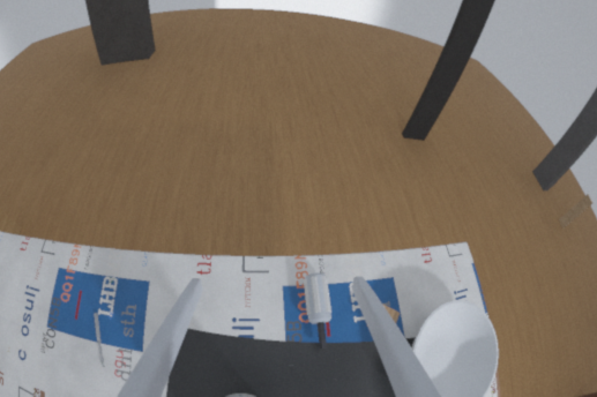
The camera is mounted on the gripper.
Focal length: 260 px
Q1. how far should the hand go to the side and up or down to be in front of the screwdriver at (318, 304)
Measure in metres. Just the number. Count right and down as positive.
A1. (0.044, 0.087)

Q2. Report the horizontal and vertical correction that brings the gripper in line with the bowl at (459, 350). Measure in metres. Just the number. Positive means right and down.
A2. (0.245, 0.173)

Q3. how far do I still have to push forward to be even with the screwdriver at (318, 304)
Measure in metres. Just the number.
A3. 0.090

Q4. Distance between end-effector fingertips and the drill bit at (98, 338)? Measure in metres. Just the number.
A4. 0.247

